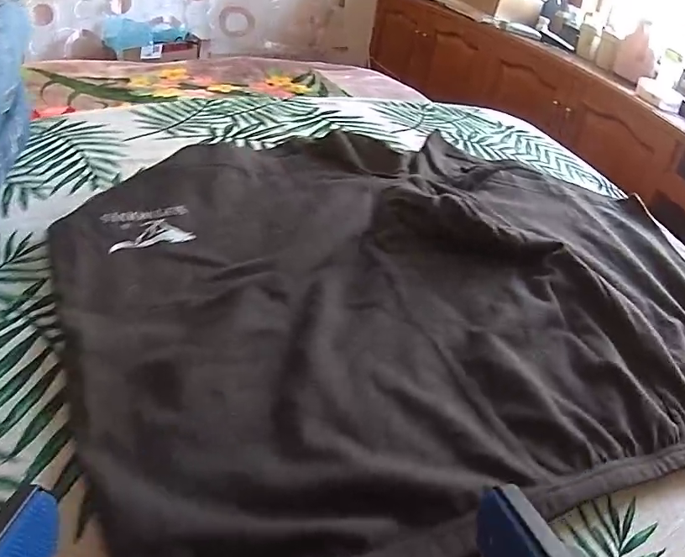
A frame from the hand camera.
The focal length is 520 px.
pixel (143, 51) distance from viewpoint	1.59 meters
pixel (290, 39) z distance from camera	1.94 meters
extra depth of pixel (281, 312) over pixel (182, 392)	0.04 meters
